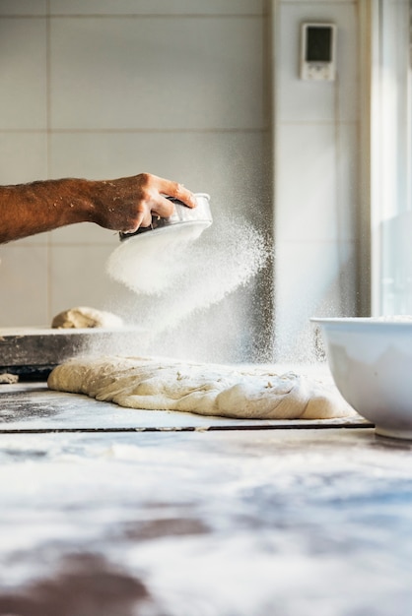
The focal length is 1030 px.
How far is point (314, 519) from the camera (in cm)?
117.1
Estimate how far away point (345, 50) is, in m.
2.740
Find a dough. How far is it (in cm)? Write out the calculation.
Pixel: (201, 389)
Opposite edges: (50, 374), (352, 409)
Size in the image = √((352 − 50)² + (409 − 374)²) = 304 px
Real size ≈ 49.1 cm
Distance = focal length × real size ÷ size in the image = 1030 × 49.1 ÷ 304 = 166.4 cm
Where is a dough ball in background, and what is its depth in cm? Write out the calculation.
Pixel: (86, 319)
Opposite edges: (53, 319), (122, 320)
Size in the image = √((122 − 53)² + (320 − 319)²) = 69 px
Real size ≈ 16.2 cm
Distance = focal length × real size ÷ size in the image = 1030 × 16.2 ÷ 69 = 241.8 cm
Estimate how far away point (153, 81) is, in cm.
280.9
